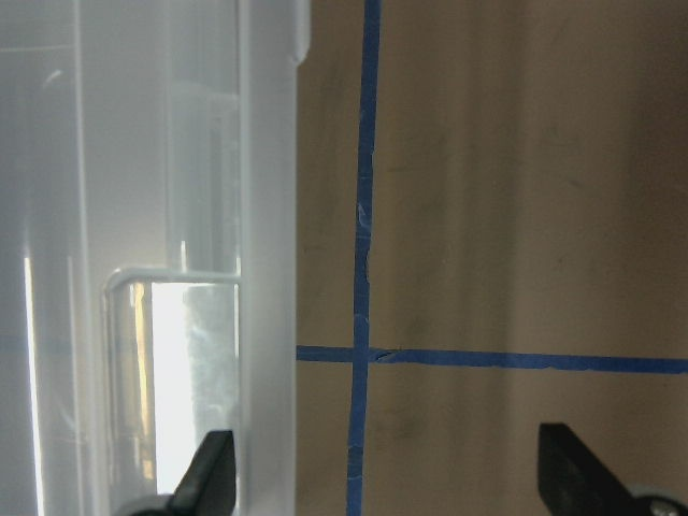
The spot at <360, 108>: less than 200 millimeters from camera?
nope

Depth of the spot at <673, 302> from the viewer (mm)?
317 millimeters

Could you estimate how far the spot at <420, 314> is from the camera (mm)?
321 millimeters

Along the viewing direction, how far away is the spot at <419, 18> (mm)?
302 millimeters

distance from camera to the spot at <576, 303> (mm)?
318 millimeters

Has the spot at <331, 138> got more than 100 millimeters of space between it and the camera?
yep

